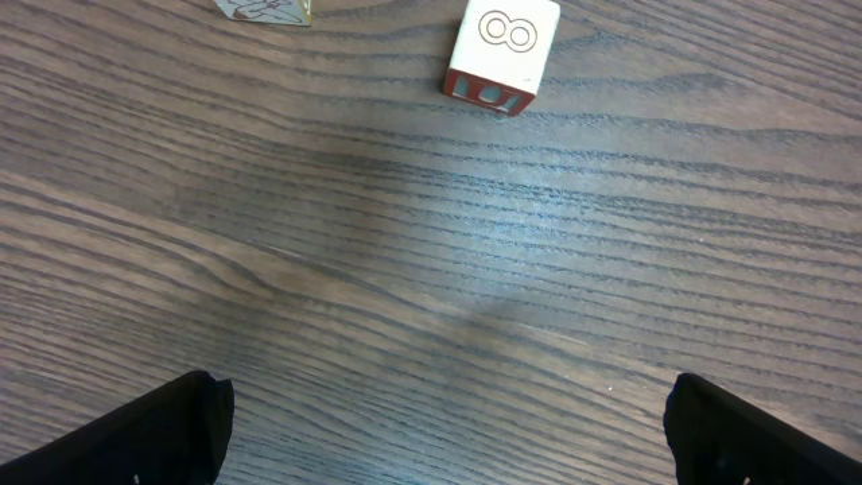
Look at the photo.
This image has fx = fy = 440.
Should the TCP slide left or right to align with the cube near (x=507, y=31)?
right
need the TCP aimed at the cube near (x=507, y=31), camera frame up or down?
up
How far in the gripper's pointing direction does the cube near (x=507, y=31) lie beyond the fingertips in meters? Leave out the unit.
0.087
